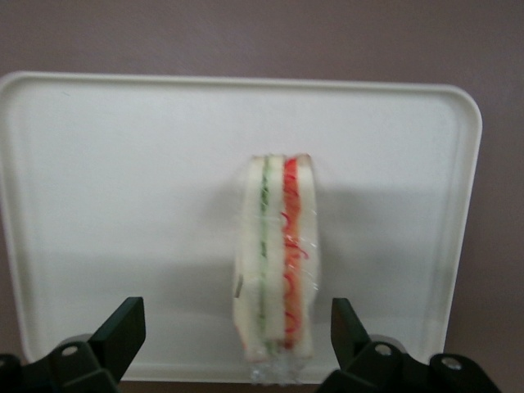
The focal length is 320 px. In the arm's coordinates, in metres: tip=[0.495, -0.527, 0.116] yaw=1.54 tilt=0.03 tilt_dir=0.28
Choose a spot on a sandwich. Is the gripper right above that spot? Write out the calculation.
Sandwich: pixel (277, 262)
Where the gripper would land: (244, 269)
Error right in the picture ~ 0.021 m
Error up in the picture ~ 0.005 m
Picture right, in the arm's axes = (cos(yaw), sin(yaw)) = (cos(1.54), sin(1.54)) = (0.031, 1.000)
Picture up, in the arm's axes = (-sin(yaw), cos(yaw)) = (-1.000, 0.031)
Move = error right * picture right + error up * picture up = 0.021 * (0.031, 1.000) + 0.005 * (-1.000, 0.031) = (-0.004, 0.021) m
Goal = tip + move = (0.495, -0.527) + (-0.004, 0.021) = (0.491, -0.506) m
Distance to move = sqrt((-0.004)**2 + 0.021**2) = 0.021 m
Lined up (within 0.02 m)? 0.021 >= 0.02, so no
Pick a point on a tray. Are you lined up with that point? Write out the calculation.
Tray: pixel (124, 188)
Where the gripper would land: (244, 269)
Error right in the picture ~ -0.101 m
Error up in the picture ~ 0.043 m
Picture right, in the arm's axes = (cos(yaw), sin(yaw)) = (cos(1.54), sin(1.54)) = (0.031, 1.000)
Picture up, in the arm's axes = (-sin(yaw), cos(yaw)) = (-1.000, 0.031)
Move = error right * picture right + error up * picture up = -0.101 * (0.031, 1.000) + 0.043 * (-1.000, 0.031) = (-0.046, -0.100) m
Goal = tip + move = (0.495, -0.527) + (-0.046, -0.100) = (0.449, -0.627) m
Distance to move = sqrt((-0.046)**2 + (-0.100)**2) = 0.110 m
Lined up (within 0.02 m)? 0.110 >= 0.02, so no
